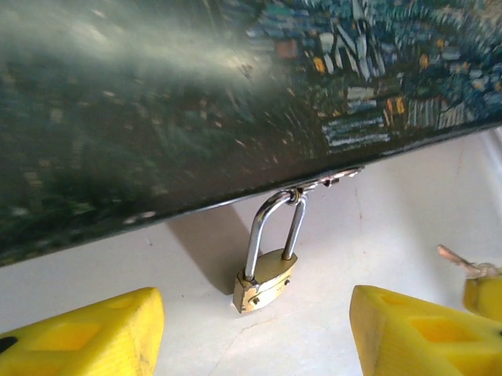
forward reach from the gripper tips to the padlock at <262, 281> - 33 mm
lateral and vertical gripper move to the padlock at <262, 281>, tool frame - right: 3 mm, then down: 22 mm
